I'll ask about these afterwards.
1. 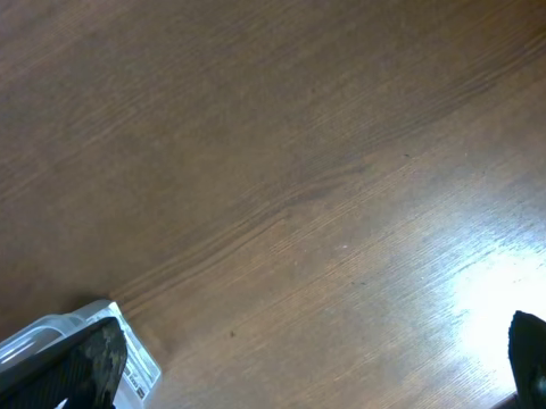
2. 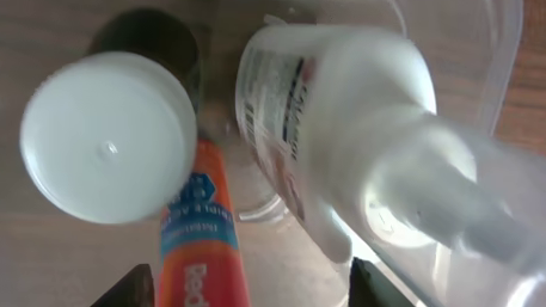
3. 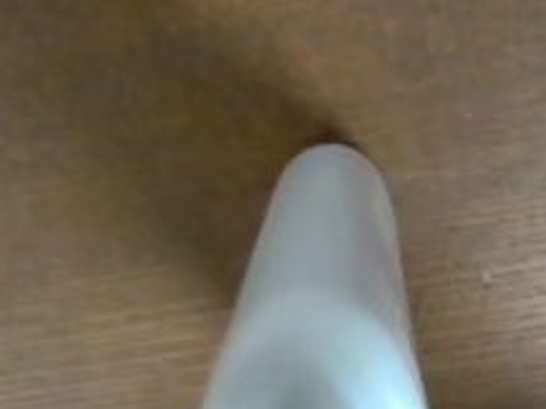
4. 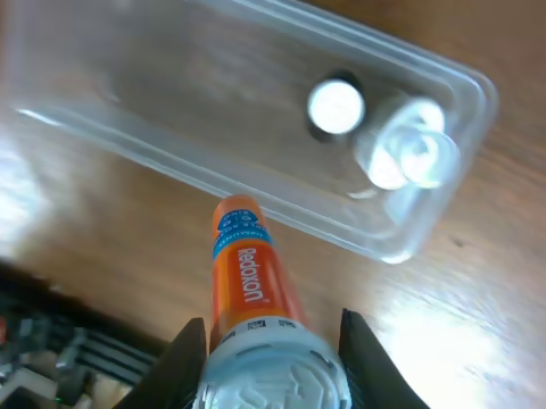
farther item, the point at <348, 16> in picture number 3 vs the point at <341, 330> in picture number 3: point at <348, 16> in picture number 3
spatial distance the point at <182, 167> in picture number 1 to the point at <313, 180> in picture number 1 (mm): 139
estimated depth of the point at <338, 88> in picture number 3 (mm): 182
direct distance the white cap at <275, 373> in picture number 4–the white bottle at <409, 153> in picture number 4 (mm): 169
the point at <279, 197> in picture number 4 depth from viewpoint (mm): 359
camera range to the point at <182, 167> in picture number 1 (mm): 399
